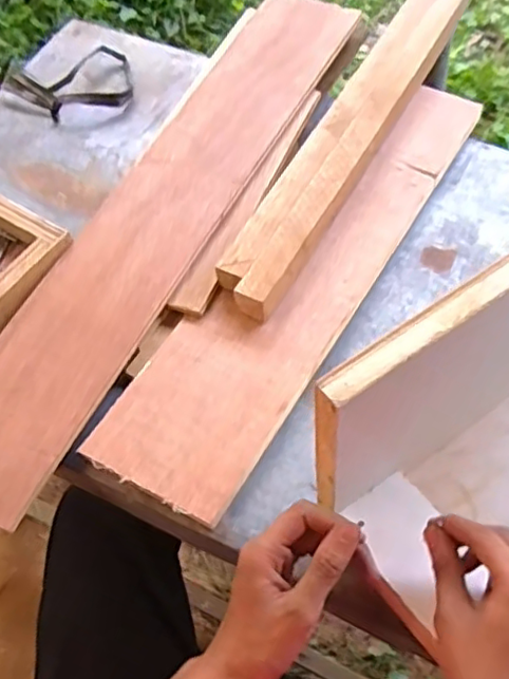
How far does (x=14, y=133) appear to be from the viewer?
82.5 cm

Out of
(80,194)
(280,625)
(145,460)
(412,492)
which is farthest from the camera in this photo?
(80,194)

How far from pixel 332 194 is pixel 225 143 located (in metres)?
0.15

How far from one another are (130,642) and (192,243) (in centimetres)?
41.9

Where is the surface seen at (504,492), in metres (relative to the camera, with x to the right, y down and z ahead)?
(0.196, 0.120, 0.483)

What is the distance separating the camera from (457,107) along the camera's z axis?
2.440 ft

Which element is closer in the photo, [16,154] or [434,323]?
[434,323]

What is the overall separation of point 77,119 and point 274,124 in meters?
0.24

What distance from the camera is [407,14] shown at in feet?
2.64

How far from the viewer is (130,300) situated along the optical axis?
2.035 feet

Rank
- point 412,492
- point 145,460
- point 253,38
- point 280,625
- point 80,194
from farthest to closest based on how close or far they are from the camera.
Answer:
1. point 253,38
2. point 80,194
3. point 145,460
4. point 412,492
5. point 280,625

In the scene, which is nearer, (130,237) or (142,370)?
(142,370)

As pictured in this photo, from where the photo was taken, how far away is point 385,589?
0.42 m

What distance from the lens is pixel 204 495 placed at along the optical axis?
50.8 cm

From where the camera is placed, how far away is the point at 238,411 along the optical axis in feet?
1.80

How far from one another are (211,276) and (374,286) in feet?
0.52

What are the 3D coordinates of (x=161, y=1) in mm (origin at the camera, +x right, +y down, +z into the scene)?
(-256, -927, 2013)

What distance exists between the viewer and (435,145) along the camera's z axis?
0.72 m

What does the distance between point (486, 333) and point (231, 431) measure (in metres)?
0.23

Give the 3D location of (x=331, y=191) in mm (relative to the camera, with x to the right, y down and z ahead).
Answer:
(75, -139, 652)

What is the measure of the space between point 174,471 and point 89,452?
77mm

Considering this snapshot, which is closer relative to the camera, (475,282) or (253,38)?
(475,282)

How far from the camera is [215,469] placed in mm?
522
